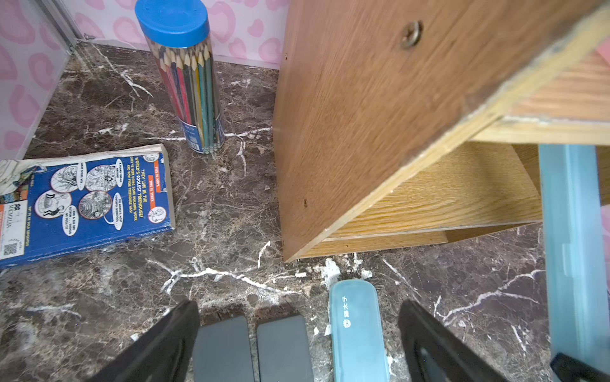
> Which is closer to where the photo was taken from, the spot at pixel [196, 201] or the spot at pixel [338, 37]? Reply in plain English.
The spot at pixel [338, 37], by the look of it.
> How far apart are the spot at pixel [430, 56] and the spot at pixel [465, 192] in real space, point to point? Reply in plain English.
Just about 24.2 centimeters.
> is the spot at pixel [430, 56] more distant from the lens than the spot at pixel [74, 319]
no
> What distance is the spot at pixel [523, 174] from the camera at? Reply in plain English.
Close to 27.8 centimeters.
